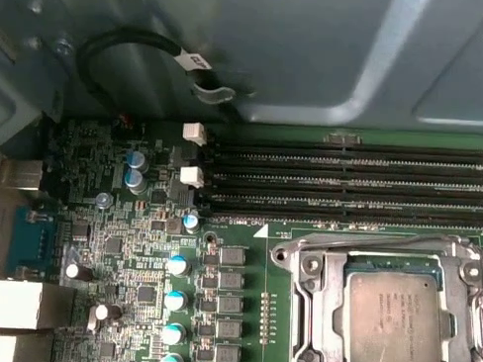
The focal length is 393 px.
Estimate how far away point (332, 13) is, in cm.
12.5
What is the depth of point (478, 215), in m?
0.176
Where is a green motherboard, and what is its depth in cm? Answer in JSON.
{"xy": [135, 284], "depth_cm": 17.2}
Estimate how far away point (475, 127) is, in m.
0.183
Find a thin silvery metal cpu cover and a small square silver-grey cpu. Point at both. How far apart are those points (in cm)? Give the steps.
Thin silvery metal cpu cover: at (335, 328), depth ≈ 16.2 cm
Small square silver-grey cpu: at (395, 327), depth ≈ 16.1 cm
Gap in the image plane ≈ 2.5 cm
Depth gap = 16.2 − 16.1 = 0.1 cm
Straight-line distance = √(gap in the image plane² + depth gap²) = √(2.5² + 0.1²) = 2.5 cm
